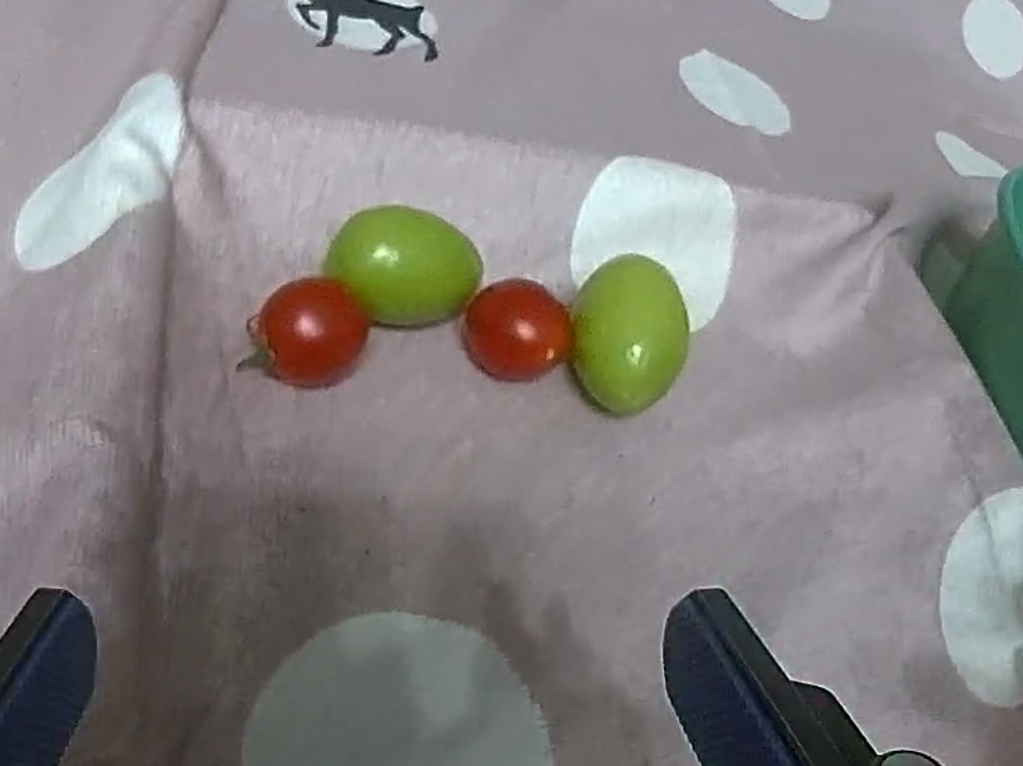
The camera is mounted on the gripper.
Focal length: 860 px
Can I get the width of the dark red tomato at (517, 330)? -> 1.2 inches
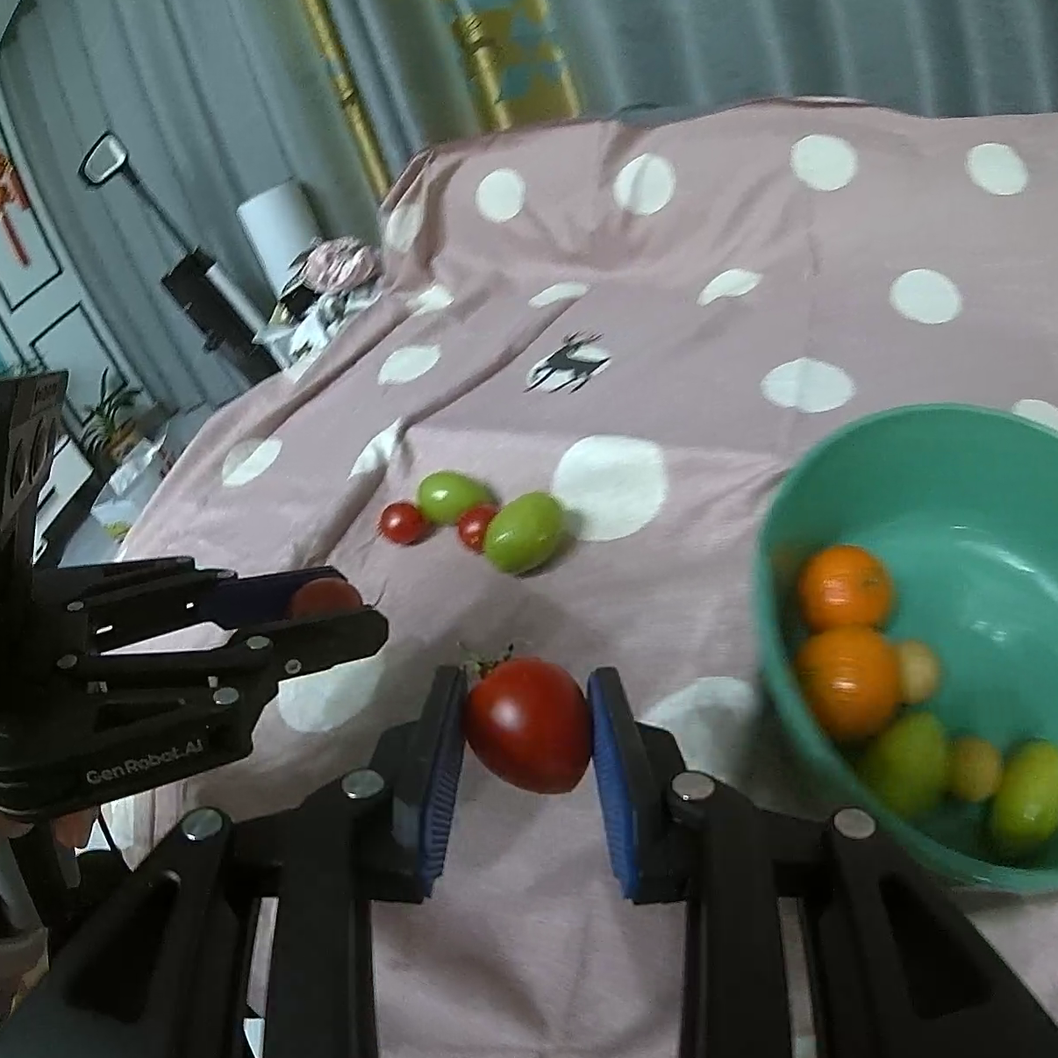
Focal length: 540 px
Can I get the width of the large green fruit at (526, 531)? -> 1.9 inches
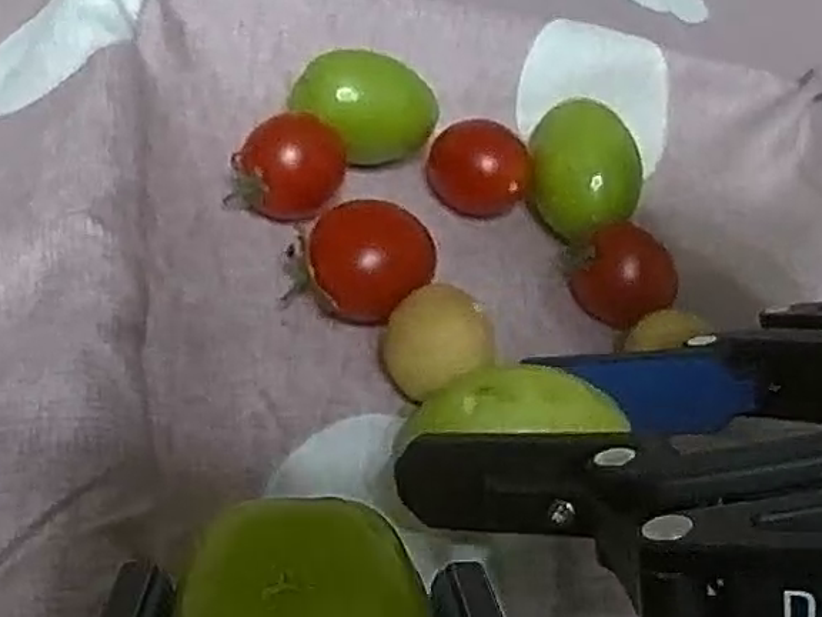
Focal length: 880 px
Can I get the width of the red tomato at (474, 166)? -> 1.1 inches
